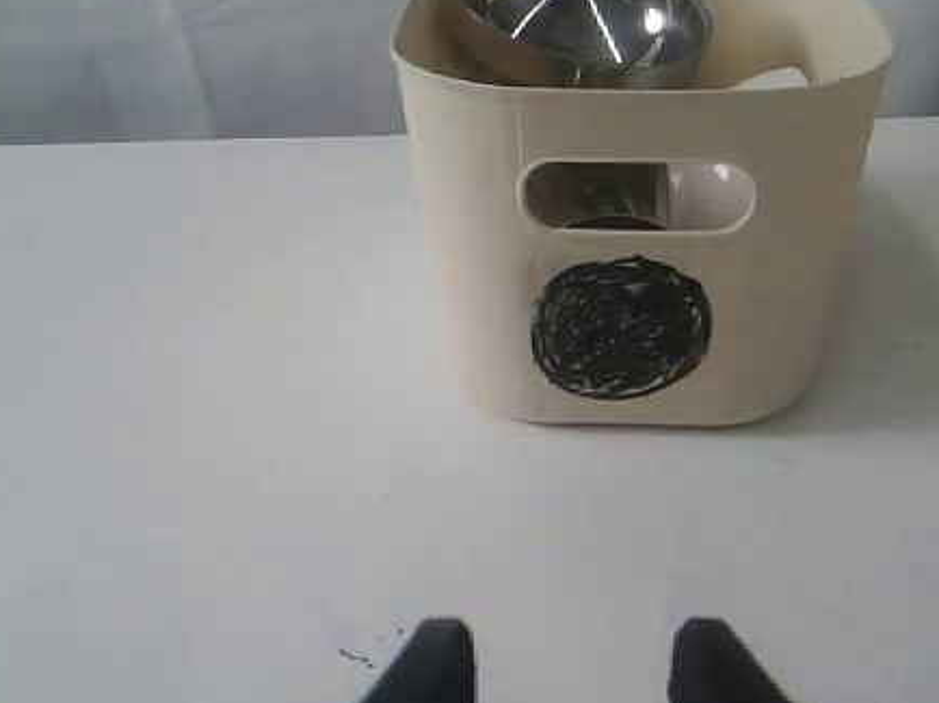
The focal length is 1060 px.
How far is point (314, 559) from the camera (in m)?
0.367
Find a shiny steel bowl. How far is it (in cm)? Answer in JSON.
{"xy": [546, 14], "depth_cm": 47.9}
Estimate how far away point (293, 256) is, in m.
0.558
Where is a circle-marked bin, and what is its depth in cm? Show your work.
Location: (574, 327)
Opposite edges: (418, 182), (857, 182)
Span in the image = 857 - 418 = 439 px
True span ≈ 14.8 cm
Depth = focal length × true span / span in the image = 1060 × 14.8 / 439 = 35.7 cm
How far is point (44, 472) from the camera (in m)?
0.408
